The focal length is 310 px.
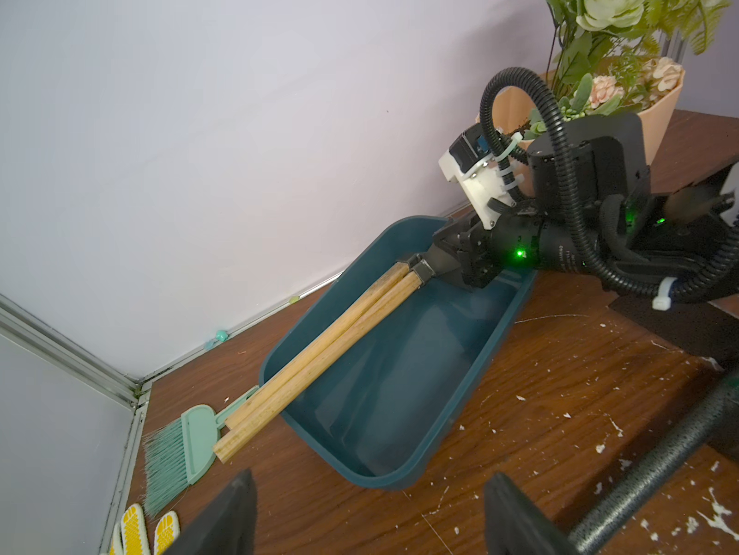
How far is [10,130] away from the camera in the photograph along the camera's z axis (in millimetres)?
382

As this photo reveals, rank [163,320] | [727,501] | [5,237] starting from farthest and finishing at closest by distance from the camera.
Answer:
1. [163,320]
2. [5,237]
3. [727,501]

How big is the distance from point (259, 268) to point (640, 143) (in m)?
0.537

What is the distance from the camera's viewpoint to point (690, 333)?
0.306 m

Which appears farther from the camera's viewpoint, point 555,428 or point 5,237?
point 5,237

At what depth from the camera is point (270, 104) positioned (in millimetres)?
461

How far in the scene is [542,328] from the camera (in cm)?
38.5

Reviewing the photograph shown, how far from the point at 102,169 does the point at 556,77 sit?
58.6cm

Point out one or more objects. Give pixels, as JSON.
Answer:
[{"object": "small hoe", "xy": [321, 369]}]

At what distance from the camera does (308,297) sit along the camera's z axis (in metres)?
0.597

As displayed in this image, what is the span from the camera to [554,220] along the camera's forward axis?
283mm

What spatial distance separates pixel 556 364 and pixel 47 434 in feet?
2.271

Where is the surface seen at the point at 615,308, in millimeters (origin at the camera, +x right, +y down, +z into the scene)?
(293, 35, 372)

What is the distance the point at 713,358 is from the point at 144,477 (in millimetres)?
703

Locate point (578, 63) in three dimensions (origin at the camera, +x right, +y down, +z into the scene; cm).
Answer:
(22.1, -21.0, 34.8)

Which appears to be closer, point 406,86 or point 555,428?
point 555,428

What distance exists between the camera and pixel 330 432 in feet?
1.220

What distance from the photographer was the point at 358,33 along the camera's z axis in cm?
45.5
